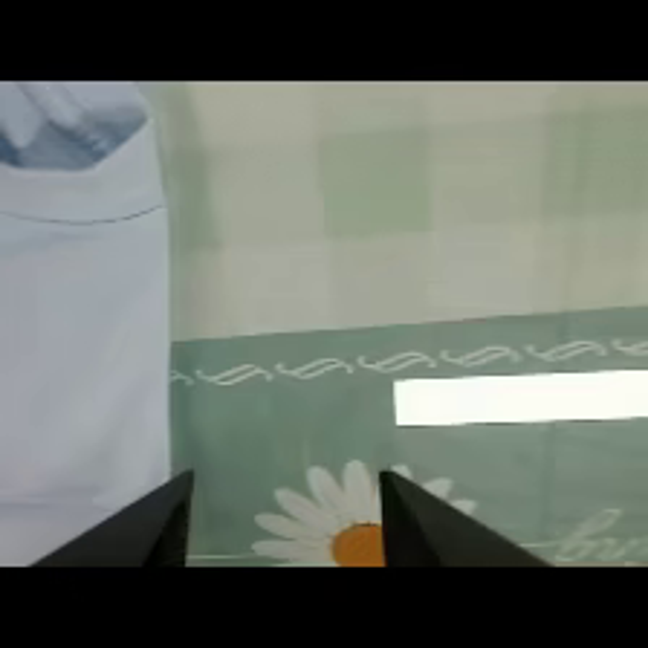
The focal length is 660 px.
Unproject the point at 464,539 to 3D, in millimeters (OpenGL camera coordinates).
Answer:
(40, -39, -145)

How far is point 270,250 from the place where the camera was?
0.897 ft

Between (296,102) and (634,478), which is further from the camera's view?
(634,478)

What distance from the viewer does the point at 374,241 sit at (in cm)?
27.2

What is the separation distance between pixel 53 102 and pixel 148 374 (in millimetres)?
122

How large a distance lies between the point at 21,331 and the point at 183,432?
0.089 metres

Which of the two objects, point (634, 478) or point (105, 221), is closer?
point (105, 221)

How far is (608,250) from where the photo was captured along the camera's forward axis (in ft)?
0.901

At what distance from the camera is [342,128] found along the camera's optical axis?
9.72 inches

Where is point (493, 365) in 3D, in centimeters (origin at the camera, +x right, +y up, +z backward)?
(9.7, -0.3, -30.4)

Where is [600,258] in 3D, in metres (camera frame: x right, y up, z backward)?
(0.133, 0.042, -0.277)

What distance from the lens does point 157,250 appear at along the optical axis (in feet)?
0.896

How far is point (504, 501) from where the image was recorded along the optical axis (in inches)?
13.62

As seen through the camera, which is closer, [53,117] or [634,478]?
[53,117]

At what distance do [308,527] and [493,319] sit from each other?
151 millimetres

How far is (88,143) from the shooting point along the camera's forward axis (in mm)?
248

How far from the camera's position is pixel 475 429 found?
0.323 m

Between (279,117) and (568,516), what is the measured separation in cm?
25.3

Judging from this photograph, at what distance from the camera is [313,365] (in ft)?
0.999

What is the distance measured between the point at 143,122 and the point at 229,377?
0.118 meters
